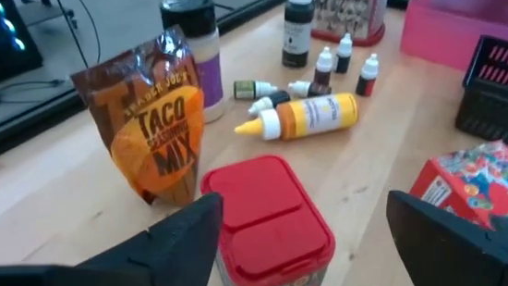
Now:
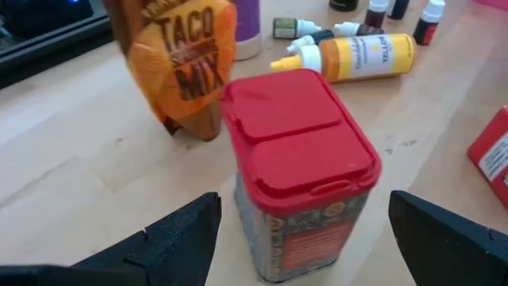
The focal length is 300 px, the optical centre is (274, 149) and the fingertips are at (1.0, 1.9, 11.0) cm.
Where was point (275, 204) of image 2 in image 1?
out of view
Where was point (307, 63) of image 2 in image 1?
[267, 126]
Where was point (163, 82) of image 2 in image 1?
[141, 164]
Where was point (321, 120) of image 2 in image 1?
[286, 206]
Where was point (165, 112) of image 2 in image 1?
[144, 187]
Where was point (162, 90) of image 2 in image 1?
[140, 170]
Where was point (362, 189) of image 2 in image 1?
[322, 263]
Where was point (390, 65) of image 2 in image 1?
[338, 121]
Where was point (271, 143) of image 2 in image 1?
[246, 231]
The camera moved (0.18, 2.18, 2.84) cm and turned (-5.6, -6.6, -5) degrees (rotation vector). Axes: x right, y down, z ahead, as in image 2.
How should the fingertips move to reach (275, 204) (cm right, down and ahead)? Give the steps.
Same point in image 1: out of view, so can't triangulate
Depth by eye: about 8.7 cm
Right of the camera = (x - centre x) * depth / focal length = (275 - 274) * 8.7 / 300 = 0.0 cm
Down from the camera = (y - centre y) * depth / focal length = (204 - 149) * 8.7 / 300 = 1.6 cm
Offset = (right, down, depth) - fingertips = (0.0, 1.6, 8.7) - (1.0, 1.9, 11.0) = (-1.0, -0.3, -2.3) cm
If I closed now, would that point be between the fingertips? maybe
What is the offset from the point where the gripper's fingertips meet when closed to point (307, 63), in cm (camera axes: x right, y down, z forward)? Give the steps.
Same point in image 1: (267, 126)
Lens distortion: small
Corrected for the turn = (267, 126) rotated by (5.6, 6.6, 5) degrees = (305, 97)
Disparity in y = 97 - 63 = 34 px
Pixels from centre = 97 - 149 = -52 px
Depth = (focal length * move down - pixels from centre * move ahead) / disparity = (300 * 2.18 - (-52) * 2.84) / 34 = (654 - (-147.68)) / 34 = 801.68 / 34 = 23.6 cm
Right of the camera = (x - centre x) * depth / focal length = (307 - 274) * 23.6 / 300 = 2.6 cm
Down from the camera = (y - centre y) * depth / focal length = (63 - 149) * 23.6 / 300 = -6.8 cm
Offset = (right, down, depth) - fingertips = (2.6, -6.8, 23.6) - (1.0, 1.9, 11.0) = (1.6, -8.7, 12.6) cm
If I closed now, would that point be between the fingertips? no
